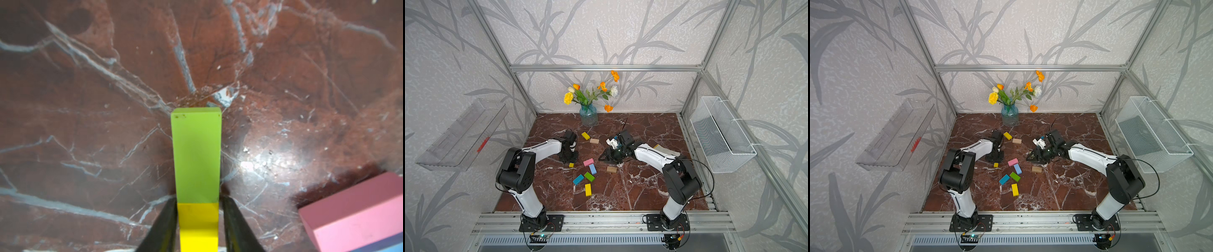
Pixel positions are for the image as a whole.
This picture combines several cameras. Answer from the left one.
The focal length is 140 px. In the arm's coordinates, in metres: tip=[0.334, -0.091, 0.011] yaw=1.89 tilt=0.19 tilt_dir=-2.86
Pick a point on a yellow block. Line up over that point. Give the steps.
Yellow block: pixel (198, 225)
Where the gripper would land: (200, 205)
Offset right in the picture ≈ -0.002 m
Offset up in the picture ≈ -0.003 m
Picture right, in the arm's axes = (cos(yaw), sin(yaw)) = (cos(1.89), sin(1.89)) = (-0.314, 0.949)
Picture up, in the arm's axes = (-sin(yaw), cos(yaw)) = (-0.949, -0.314)
Move = offset right · picture right + offset up · picture up = -0.002 · (-0.314, 0.949) + (-0.003) · (-0.949, -0.314) = (0.003, -0.001) m
Target = tip + move = (0.334, -0.091) + (0.003, -0.001) = (0.337, -0.092) m
Length of the move = √(0.003² + (-0.001)²) = 0.003 m
Already lined up (within 0.02 m)? 0.003 < 0.02, so yes
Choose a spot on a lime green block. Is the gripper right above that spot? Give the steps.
Lime green block: pixel (196, 154)
Where the gripper would land: (200, 205)
Offset right in the picture ≈ -0.002 m
Offset up in the picture ≈ 0.042 m
Picture right, in the arm's axes = (cos(yaw), sin(yaw)) = (cos(1.89), sin(1.89)) = (-0.314, 0.949)
Picture up, in the arm's axes = (-sin(yaw), cos(yaw)) = (-0.949, -0.314)
Move = offset right · picture right + offset up · picture up = -0.002 · (-0.314, 0.949) + 0.042 · (-0.949, -0.314) = (-0.039, -0.015) m
Target = tip + move = (0.334, -0.091) + (-0.039, -0.015) = (0.295, -0.106) m
Length of the move = √((-0.039)² + (-0.015)²) = 0.042 m
Lined up (within 0.02 m)? 0.042 ≥ 0.02, so no
